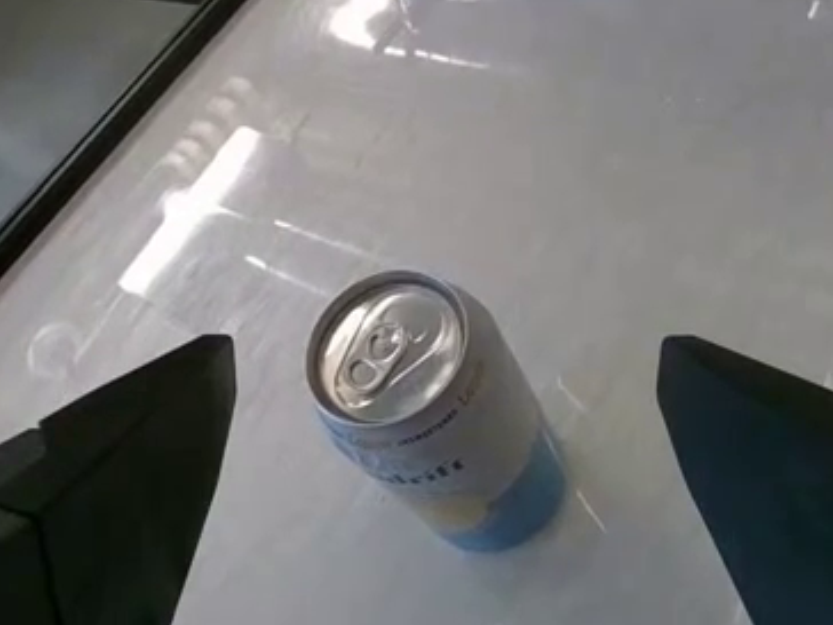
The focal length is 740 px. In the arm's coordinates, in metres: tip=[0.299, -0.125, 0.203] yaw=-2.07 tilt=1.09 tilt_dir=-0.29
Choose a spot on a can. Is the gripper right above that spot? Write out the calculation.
Can: pixel (422, 392)
Where the gripper would land: below the picture
Gap right in the picture ≈ -0.037 m
Gap up in the picture ≈ 0.049 m
Picture right, in the arm's axes = (cos(yaw), sin(yaw)) = (cos(-2.07), sin(-2.07)) = (-0.479, -0.878)
Picture up, in the arm's axes = (-sin(yaw), cos(yaw)) = (0.878, -0.479)
Move = gap right × picture right + gap up × picture up = -0.037 × (-0.479, -0.878) + 0.049 × (0.878, -0.479) = (0.061, 0.009) m
Target = tip + move = (0.299, -0.125) + (0.061, 0.009) = (0.360, -0.116) m
Distance to move = √(0.061² + 0.009²) = 0.062 m
Lined up (within 0.02 m)? 0.062 ≥ 0.02, so no
